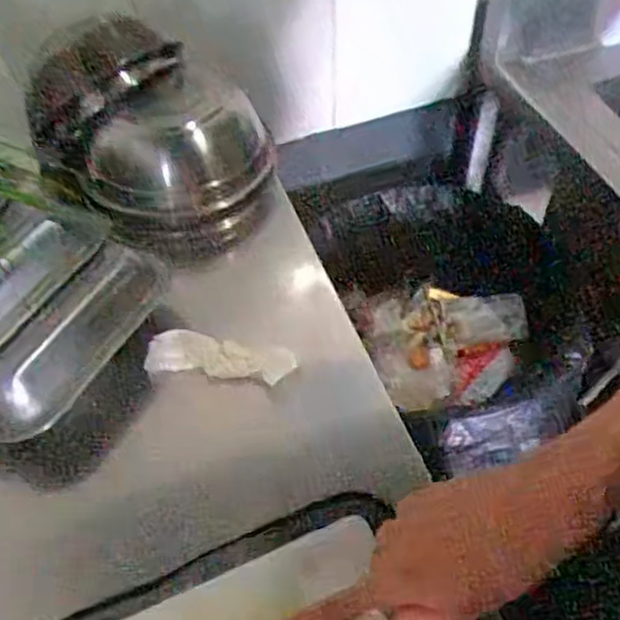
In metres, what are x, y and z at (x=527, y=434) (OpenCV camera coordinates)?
(0.281, 0.161, 0.873)

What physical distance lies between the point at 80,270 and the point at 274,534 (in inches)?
10.69

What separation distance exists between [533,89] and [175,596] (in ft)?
2.888

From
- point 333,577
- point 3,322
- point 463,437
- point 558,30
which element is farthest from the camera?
point 558,30

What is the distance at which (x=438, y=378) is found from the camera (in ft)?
3.405

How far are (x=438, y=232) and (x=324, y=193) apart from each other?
208mm

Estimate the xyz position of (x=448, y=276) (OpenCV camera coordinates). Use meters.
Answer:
(0.240, -0.058, 1.174)

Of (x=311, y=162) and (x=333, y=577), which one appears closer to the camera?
(x=333, y=577)

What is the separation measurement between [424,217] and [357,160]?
157 millimetres

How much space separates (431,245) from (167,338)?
0.651 meters

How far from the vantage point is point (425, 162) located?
3.602 feet

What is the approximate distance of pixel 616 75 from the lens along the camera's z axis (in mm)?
1028

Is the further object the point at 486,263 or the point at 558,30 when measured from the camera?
the point at 486,263

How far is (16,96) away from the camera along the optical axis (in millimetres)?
664

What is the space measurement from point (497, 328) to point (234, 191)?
54.9cm

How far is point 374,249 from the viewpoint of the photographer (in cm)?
116.1

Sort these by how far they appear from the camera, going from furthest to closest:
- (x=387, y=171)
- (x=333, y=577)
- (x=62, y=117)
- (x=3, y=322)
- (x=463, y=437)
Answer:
(x=387, y=171) → (x=463, y=437) → (x=62, y=117) → (x=3, y=322) → (x=333, y=577)

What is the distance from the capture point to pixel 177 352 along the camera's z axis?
610 mm

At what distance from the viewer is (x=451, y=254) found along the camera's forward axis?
3.819 ft

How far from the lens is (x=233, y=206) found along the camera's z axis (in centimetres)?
72.8

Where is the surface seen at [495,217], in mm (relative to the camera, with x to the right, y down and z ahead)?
(312, -155, 1141)

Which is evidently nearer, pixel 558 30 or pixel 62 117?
pixel 62 117

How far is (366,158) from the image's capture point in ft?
3.542
